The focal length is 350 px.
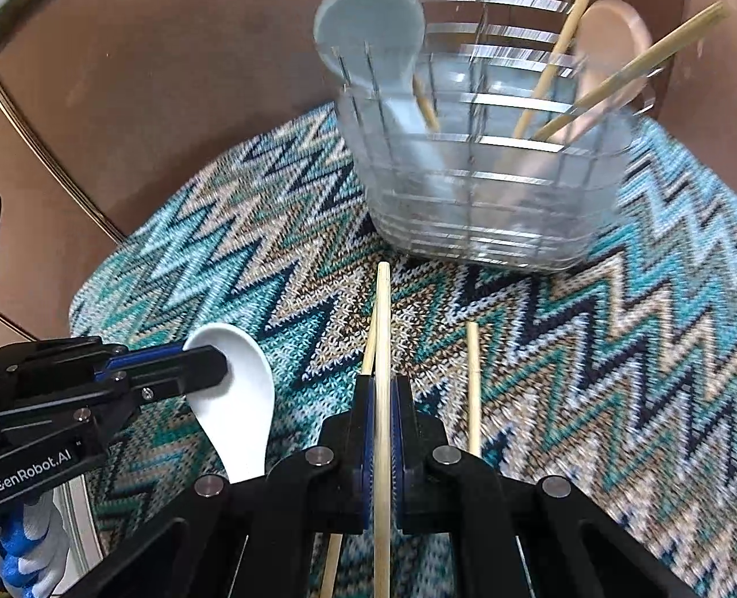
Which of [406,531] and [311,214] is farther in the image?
[311,214]

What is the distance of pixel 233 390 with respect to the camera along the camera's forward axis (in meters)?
0.148

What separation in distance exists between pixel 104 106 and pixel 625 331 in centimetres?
44.9

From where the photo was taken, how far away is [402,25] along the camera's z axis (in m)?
0.118

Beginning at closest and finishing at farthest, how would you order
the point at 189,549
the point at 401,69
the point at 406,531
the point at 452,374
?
the point at 189,549
the point at 406,531
the point at 401,69
the point at 452,374

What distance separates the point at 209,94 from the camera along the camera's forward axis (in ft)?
0.918

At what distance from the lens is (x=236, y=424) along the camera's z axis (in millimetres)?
145

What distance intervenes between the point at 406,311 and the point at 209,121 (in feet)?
0.926

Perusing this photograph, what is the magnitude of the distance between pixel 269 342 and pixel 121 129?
0.891ft

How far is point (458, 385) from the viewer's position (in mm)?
170

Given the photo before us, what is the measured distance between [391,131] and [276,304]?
5.04 inches

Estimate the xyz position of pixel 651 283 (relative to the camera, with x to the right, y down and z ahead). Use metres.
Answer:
(0.176, -0.010, 0.170)

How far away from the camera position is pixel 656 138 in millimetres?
222

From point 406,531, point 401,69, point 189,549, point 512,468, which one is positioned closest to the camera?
point 189,549

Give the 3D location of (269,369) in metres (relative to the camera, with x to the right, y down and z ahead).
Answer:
(-0.042, 0.030, 0.145)

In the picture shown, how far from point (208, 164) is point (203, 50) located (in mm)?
116

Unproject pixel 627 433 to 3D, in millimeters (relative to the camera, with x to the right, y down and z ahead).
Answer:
(130, 69, 135)

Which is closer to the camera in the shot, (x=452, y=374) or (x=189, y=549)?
(x=189, y=549)

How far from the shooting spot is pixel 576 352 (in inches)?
6.42

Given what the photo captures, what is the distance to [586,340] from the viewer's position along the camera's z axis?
0.541ft

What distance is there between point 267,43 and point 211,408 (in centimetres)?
31.7

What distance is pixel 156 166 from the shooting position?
30.8 centimetres

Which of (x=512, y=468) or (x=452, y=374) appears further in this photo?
(x=452, y=374)
